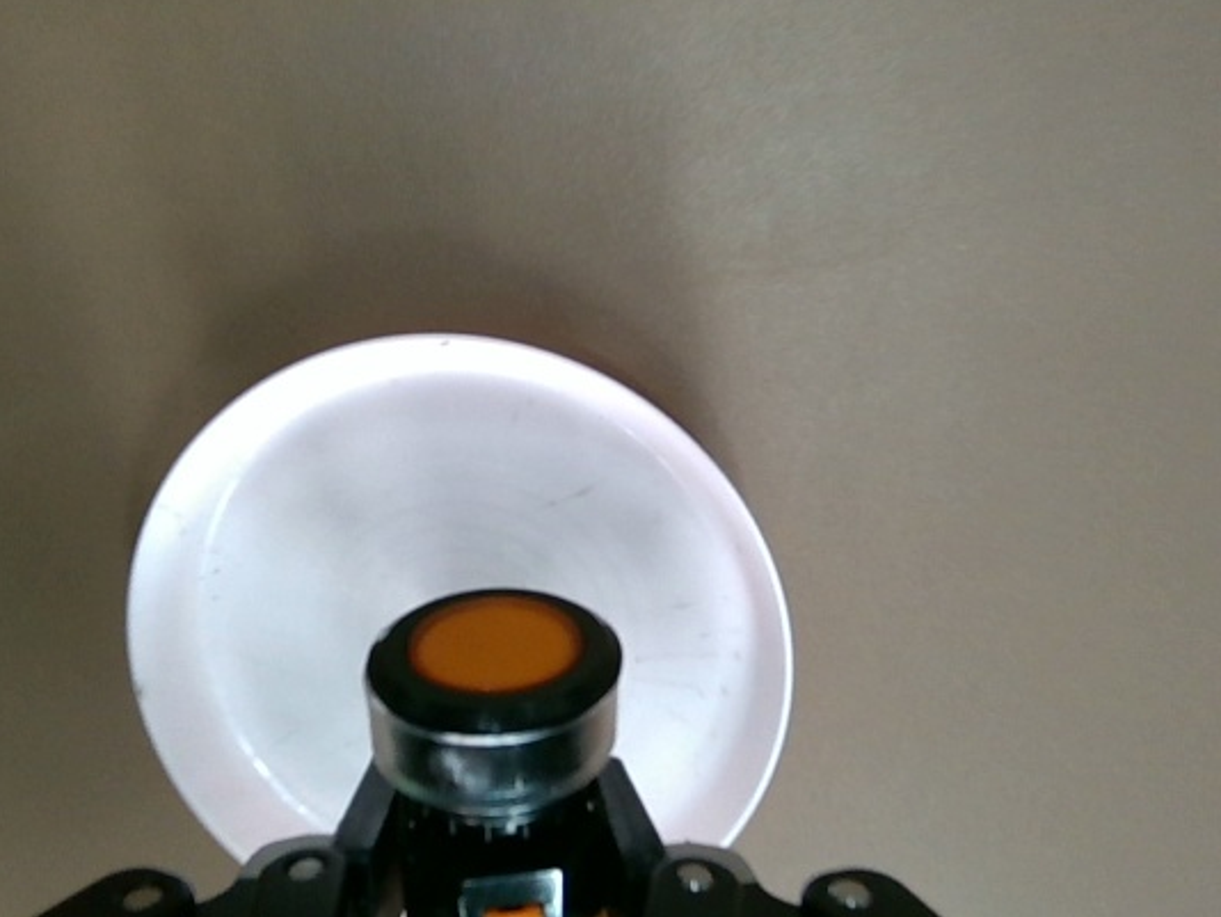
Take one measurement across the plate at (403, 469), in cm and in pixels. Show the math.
Physical size ≈ 18.1 cm
Opposite edges: (129, 603), (779, 582)
Size in the image = √((779 - 129)² + (603 - 582)²) = 650 px
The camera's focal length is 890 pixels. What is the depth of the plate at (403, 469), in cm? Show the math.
Distance = focal length × physical size / size in the image = 890 × 18.1 / 650 = 24.8 cm
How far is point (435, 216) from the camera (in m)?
0.233
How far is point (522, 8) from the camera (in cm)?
21.8
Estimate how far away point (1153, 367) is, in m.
0.227
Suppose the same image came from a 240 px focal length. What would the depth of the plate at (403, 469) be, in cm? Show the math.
Distance = focal length × physical size / size in the image = 240 × 18.1 / 650 = 6.7 cm
